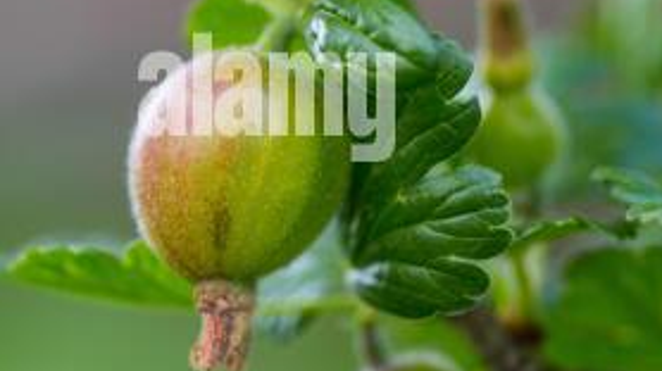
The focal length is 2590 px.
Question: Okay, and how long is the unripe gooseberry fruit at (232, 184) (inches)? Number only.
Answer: 0.6

